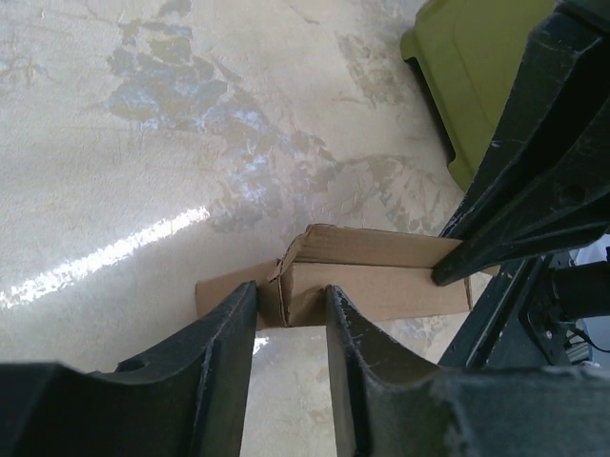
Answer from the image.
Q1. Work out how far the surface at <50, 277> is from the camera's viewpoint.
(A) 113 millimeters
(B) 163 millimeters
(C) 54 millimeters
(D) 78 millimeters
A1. (B) 163 millimeters

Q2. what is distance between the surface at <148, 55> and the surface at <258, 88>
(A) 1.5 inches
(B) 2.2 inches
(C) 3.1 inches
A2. (C) 3.1 inches

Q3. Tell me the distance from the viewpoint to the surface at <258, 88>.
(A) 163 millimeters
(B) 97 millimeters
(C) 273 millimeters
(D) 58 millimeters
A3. (C) 273 millimeters

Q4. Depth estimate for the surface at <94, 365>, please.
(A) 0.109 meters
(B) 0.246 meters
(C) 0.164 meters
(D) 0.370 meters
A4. (C) 0.164 meters

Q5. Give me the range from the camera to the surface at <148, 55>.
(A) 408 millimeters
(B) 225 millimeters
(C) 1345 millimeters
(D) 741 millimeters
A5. (B) 225 millimeters

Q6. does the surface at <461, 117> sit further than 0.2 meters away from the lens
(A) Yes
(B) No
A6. (A) Yes

